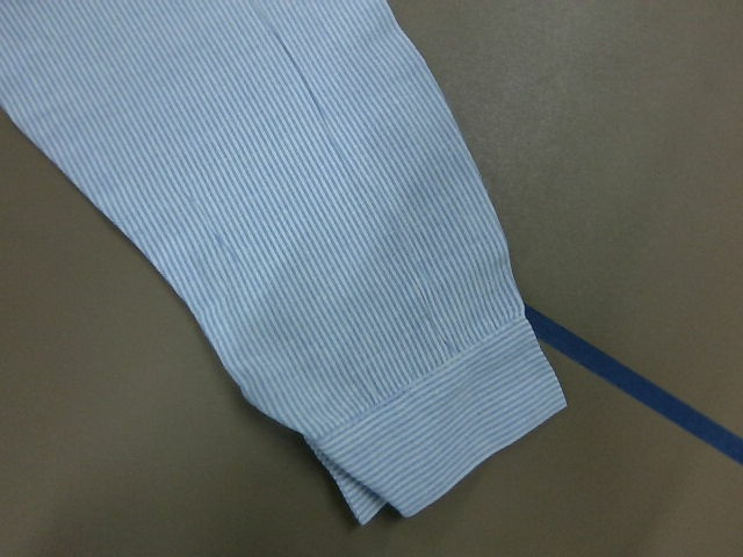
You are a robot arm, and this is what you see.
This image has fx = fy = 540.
Ignore everything else; how wide is the cuff seen at (416, 443)?
[a] 41 mm
[b] 19 mm
[c] 89 mm
[a]
Actual length of the cuff seen at (416, 443), please.
[a] 191 mm
[b] 43 mm
[c] 91 mm
[d] 21 mm
[c]
